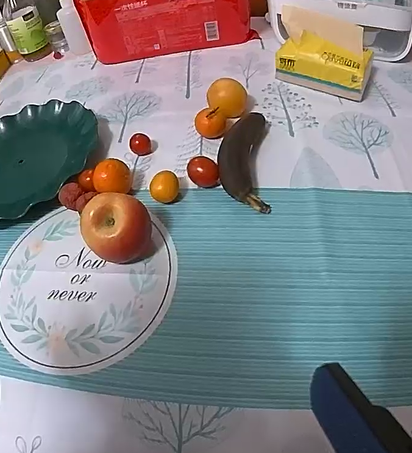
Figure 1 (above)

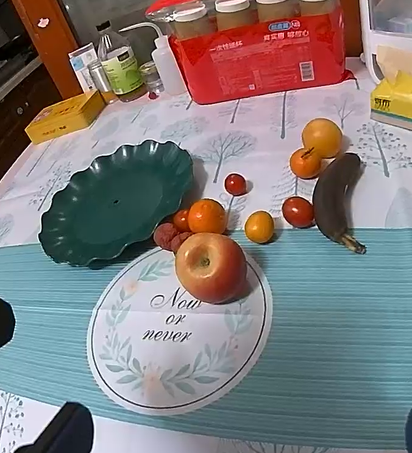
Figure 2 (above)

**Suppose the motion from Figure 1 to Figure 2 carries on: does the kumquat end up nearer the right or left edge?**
right

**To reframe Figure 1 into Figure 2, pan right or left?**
left

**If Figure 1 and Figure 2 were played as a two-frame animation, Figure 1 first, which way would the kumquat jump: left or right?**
right

